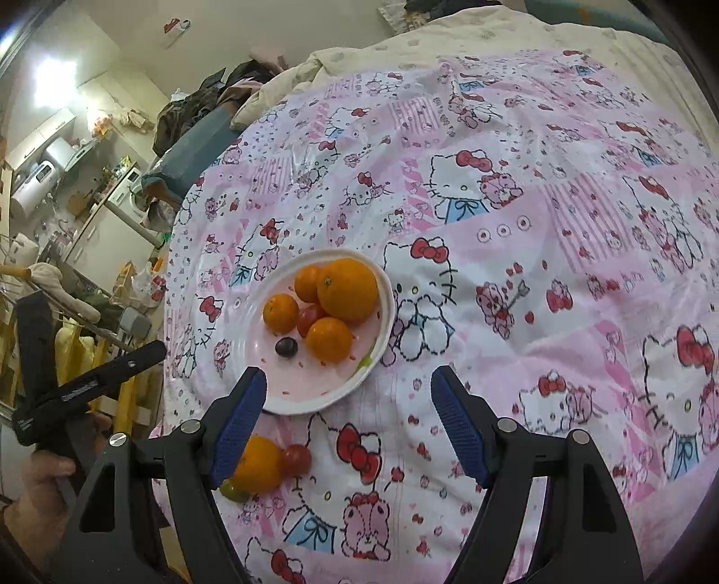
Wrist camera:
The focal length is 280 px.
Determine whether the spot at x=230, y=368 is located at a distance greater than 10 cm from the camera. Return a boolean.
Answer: true
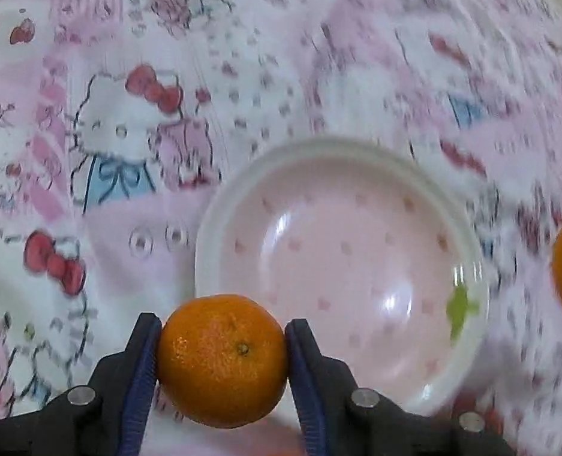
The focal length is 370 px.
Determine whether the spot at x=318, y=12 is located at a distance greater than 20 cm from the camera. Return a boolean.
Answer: true
